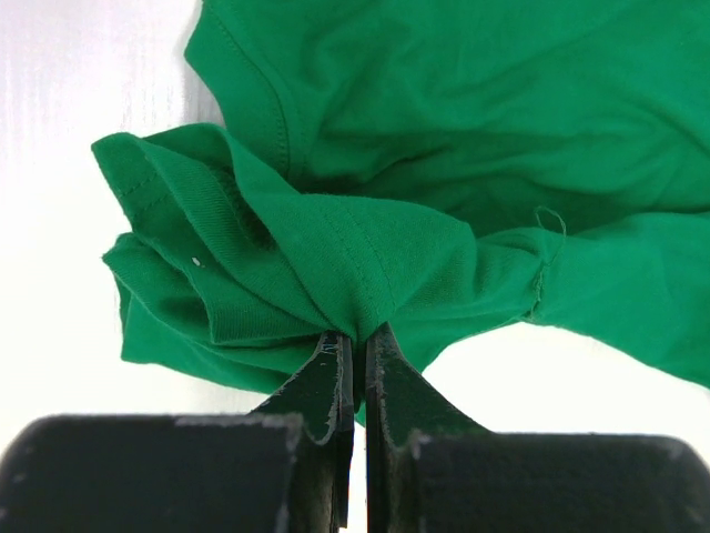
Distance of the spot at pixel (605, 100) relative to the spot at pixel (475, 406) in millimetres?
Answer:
around 178mm
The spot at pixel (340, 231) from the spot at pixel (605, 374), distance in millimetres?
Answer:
around 231mm
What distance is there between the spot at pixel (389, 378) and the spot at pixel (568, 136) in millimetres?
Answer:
around 192mm
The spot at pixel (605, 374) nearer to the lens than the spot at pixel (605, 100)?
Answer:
no
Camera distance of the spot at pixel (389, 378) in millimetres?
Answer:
around 95mm
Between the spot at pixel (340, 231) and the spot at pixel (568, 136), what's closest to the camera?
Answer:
the spot at pixel (340, 231)
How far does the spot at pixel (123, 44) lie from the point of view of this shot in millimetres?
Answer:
around 189mm
